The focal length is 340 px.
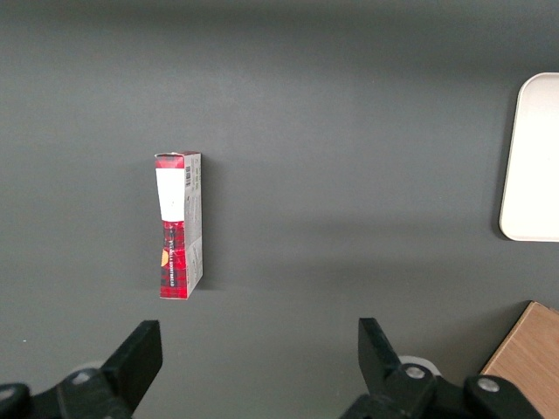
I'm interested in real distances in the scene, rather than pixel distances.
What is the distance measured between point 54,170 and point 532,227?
0.77 m

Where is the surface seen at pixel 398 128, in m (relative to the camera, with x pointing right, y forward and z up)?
(0.179, 0.519, 0.131)

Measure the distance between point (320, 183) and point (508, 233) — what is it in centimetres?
32.0

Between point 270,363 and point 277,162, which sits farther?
point 270,363

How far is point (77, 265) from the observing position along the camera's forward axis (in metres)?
0.55

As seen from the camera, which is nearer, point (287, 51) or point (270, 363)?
point (287, 51)

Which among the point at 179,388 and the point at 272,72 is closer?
the point at 272,72

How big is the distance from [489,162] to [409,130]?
141 mm

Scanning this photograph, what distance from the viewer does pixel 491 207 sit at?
1.789 feet

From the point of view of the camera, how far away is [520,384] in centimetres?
54.8

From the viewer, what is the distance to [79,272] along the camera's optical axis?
55.3 cm

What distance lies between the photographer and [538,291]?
22.59 inches

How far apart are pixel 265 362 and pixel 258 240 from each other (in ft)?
0.72

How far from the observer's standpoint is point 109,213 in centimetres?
53.7

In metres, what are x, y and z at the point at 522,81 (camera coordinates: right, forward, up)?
(0.364, 0.509, 0.200)

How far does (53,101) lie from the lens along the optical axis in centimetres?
50.3

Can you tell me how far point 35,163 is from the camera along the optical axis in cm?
51.9

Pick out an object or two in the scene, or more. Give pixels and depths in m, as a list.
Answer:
- tray [534, 157]: 0.529 m
- red-and-grey carton [179, 224]: 0.447 m
